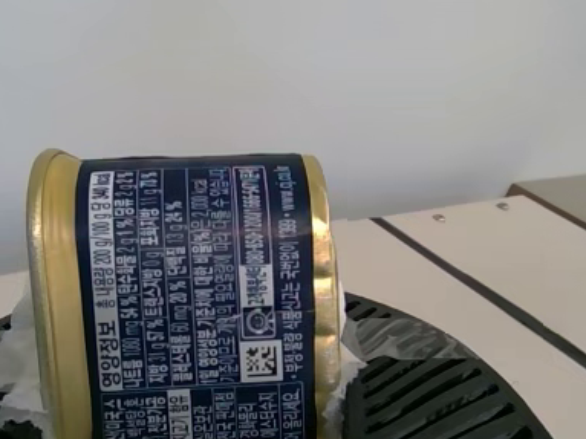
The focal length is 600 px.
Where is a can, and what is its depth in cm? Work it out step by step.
Position in the image: (204, 401)
Endpoints: (46, 409), (338, 378)
Apparent size = √((338 − 46)² + (409 − 378)²) = 294 px
True size ≈ 4.7 cm
Distance from the camera = focal length × true size ÷ apparent size = 600 × 4.7 ÷ 294 = 9.6 cm
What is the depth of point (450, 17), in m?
0.55
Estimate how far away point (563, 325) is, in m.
0.51
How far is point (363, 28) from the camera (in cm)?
50.4
